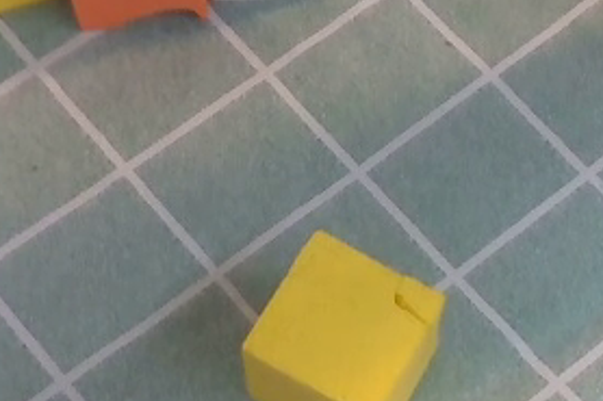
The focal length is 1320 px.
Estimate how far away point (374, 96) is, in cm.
38.3
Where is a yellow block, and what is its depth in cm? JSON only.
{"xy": [343, 341], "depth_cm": 31.1}
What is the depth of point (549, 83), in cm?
38.6
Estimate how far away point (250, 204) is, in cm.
36.7
